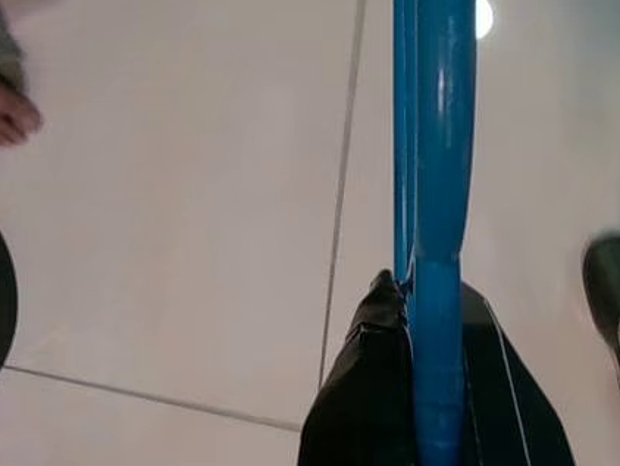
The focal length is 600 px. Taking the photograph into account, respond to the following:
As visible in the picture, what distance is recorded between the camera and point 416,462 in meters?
0.065

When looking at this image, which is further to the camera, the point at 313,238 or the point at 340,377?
the point at 313,238

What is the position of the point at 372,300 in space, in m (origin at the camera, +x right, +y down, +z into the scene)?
(0.010, 0.010, 0.093)

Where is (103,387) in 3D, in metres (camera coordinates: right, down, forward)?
(-0.263, 0.198, 0.817)

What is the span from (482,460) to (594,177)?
57.6cm

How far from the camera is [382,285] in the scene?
0.097 m

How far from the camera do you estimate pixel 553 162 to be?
0.582 metres

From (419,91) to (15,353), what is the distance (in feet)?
2.994

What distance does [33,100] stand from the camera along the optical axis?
822 millimetres

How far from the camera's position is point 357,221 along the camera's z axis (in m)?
0.655

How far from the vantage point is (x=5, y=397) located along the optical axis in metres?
0.874

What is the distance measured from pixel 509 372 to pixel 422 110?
0.114ft

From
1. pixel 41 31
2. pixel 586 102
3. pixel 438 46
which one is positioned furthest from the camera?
pixel 41 31

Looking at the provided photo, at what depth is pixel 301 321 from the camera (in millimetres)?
680

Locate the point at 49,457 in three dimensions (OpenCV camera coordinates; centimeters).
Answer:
(-34.3, 29.8, 85.4)

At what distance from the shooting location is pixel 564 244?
585mm

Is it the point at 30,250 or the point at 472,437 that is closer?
the point at 472,437

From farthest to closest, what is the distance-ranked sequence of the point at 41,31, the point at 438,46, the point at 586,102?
the point at 41,31 > the point at 586,102 > the point at 438,46

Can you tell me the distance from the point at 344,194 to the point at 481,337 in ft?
1.918

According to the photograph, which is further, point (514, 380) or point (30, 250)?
point (30, 250)

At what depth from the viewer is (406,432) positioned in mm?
68

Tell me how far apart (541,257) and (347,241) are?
0.206 metres

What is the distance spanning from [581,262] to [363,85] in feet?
0.961
